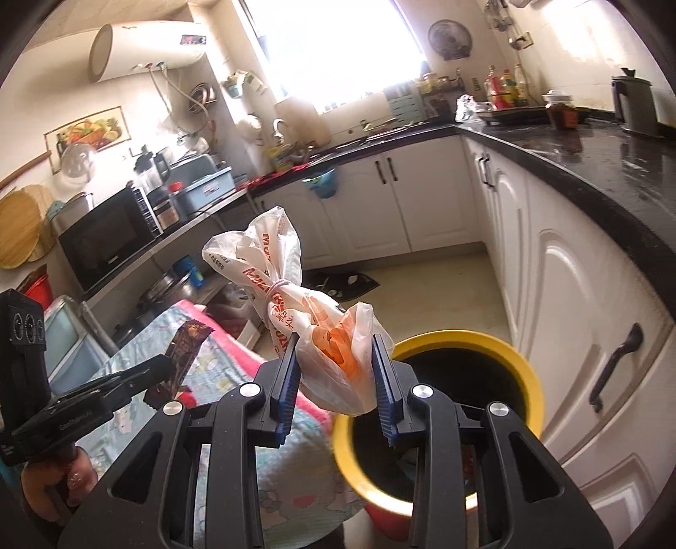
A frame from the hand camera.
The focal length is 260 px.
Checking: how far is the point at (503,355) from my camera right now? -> The picture puts the point at (503,355) at a depth of 0.29 m.
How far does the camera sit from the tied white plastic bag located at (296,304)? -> The depth of the tied white plastic bag located at (296,304) is 0.15 m.
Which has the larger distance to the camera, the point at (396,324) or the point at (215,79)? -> Between the point at (396,324) and the point at (215,79), the one lying at greater depth is the point at (215,79).
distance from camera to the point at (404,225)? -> From the viewpoint of this photo, the point at (404,225) is 1.36 m away.
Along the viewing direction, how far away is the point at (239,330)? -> The point at (239,330) sits 1.30 m from the camera.
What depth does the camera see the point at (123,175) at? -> The point at (123,175) lies at roughly 1.05 m from the camera.
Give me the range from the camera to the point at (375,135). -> The picture puts the point at (375,135) at a depth of 1.33 m.
